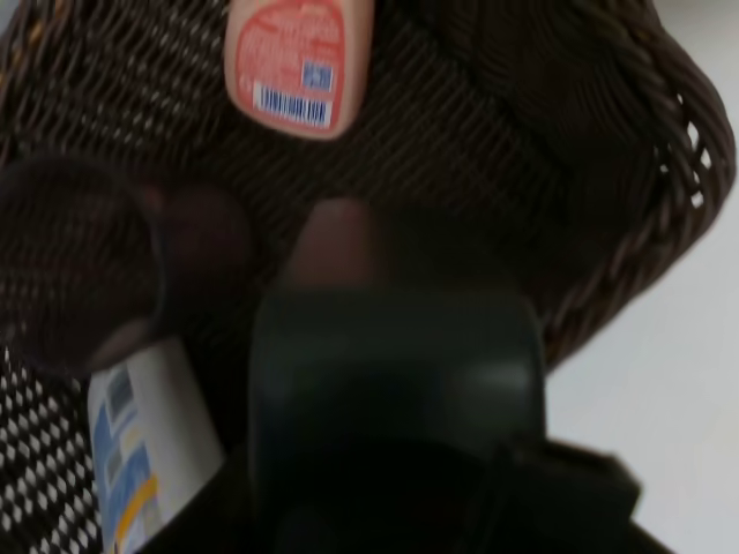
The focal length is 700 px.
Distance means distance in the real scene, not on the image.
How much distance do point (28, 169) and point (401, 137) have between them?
5.75 inches

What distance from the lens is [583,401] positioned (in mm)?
298

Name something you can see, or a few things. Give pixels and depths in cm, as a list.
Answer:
- small pink bottle [298, 64]: 25.1 cm
- shampoo bottle [144, 451]: 25.0 cm
- dark pump bottle [87, 266]: 32.4 cm

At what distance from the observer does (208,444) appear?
256 millimetres

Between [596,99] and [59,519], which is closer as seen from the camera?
[596,99]

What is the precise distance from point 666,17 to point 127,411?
257 millimetres

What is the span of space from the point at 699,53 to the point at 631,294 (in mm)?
132

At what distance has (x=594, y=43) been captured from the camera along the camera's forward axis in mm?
205

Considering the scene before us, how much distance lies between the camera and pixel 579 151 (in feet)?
0.857

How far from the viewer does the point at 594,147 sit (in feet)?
0.807

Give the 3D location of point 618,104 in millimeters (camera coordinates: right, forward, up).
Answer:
(74, 210, 50)

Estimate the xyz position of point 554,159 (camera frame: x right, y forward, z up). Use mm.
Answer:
(75, 282, 46)

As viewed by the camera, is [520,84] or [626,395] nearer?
[520,84]

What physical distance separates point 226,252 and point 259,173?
0.044m

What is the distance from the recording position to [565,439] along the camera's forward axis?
11.82 inches

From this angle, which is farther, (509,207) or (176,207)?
(509,207)

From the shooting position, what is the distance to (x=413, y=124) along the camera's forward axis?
0.295m

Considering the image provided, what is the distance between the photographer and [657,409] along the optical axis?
0.955 feet
